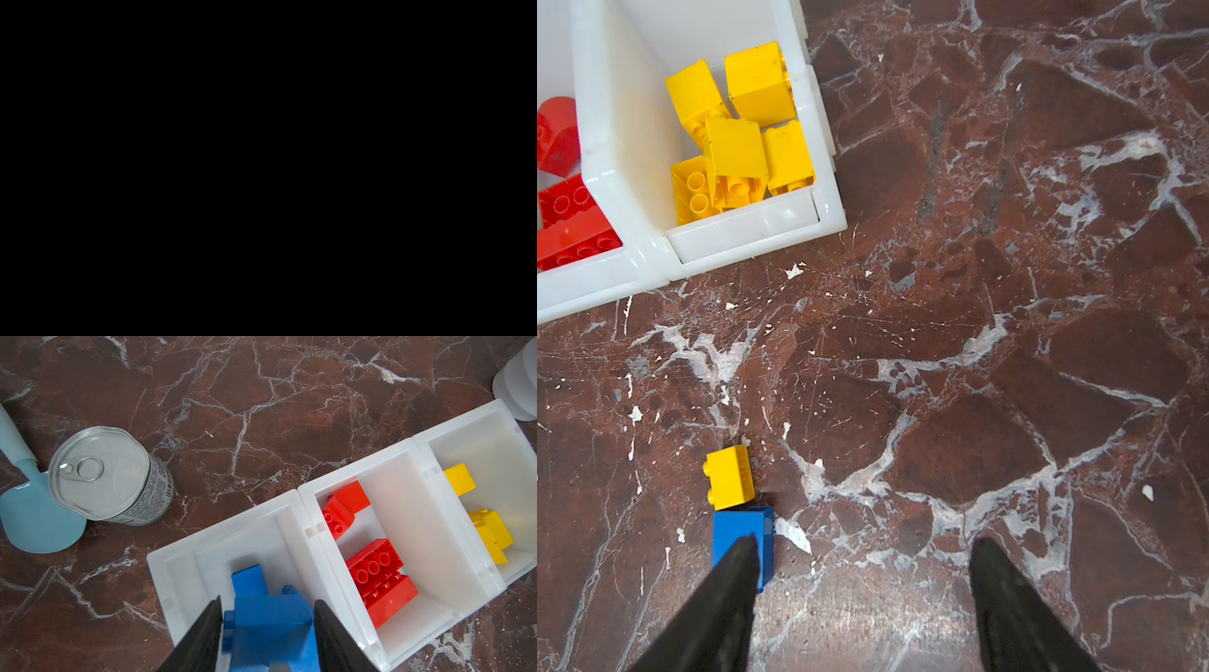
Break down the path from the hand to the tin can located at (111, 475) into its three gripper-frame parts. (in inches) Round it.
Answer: left by 5 / up by 1 / forward by 4
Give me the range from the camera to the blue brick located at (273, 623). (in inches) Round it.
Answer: 3
